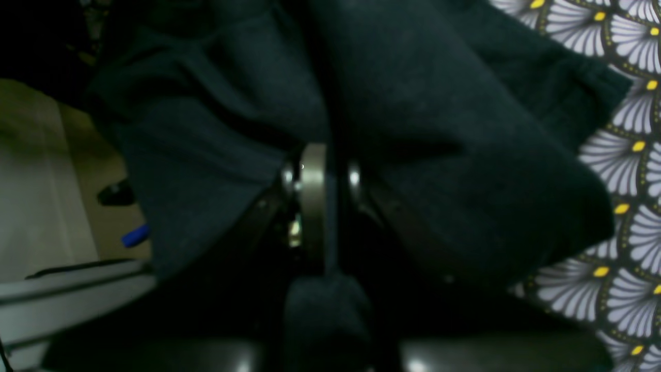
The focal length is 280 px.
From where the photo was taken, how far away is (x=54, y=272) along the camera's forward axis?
0.697ft

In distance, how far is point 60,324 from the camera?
19.3 centimetres

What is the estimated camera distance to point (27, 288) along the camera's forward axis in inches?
7.47

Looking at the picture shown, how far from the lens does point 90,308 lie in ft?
0.699

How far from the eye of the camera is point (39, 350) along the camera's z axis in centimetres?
17.8

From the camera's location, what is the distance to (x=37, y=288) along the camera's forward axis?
19.4 cm

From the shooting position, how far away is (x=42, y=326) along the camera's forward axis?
7.26 inches

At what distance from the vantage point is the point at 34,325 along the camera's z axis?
18.3cm
